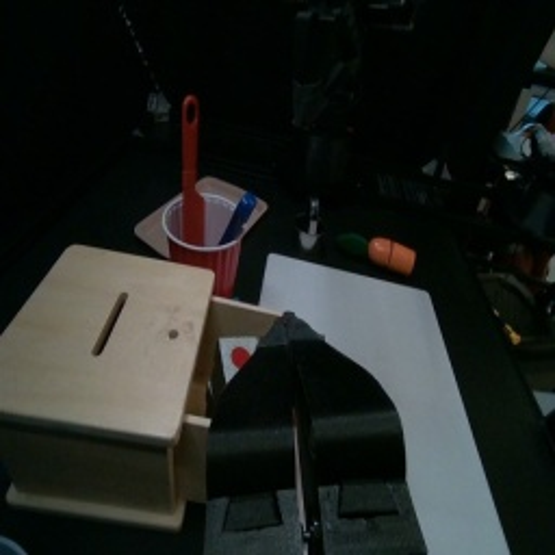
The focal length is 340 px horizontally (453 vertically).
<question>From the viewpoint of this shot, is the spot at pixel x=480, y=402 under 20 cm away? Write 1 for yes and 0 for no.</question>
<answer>0</answer>
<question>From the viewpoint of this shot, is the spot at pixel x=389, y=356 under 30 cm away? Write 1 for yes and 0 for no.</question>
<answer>0</answer>
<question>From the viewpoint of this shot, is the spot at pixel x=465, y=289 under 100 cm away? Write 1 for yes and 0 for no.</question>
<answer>1</answer>
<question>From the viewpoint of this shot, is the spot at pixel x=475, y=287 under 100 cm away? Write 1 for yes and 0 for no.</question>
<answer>1</answer>
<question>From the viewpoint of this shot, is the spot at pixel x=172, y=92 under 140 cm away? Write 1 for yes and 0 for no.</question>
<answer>1</answer>
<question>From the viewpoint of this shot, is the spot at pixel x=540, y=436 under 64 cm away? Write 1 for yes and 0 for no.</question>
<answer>1</answer>
